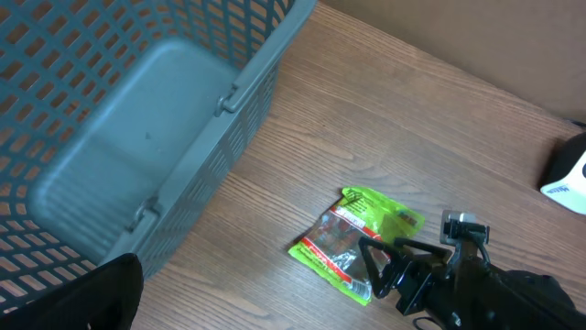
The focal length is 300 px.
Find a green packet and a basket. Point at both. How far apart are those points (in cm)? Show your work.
Green packet: pixel (364, 214), depth ≈ 44.8 cm
Basket: pixel (139, 77), depth ≈ 50.8 cm
Gap in the image plane ≈ 43.6 cm
Depth gap = 50.8 − 44.8 = 6.0 cm
Straight-line distance = √(gap in the image plane² + depth gap²) = √(43.6² + 6.0²) = 44.0 cm
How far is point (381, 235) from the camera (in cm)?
44.3
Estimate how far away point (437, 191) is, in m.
0.51
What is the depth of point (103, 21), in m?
0.40
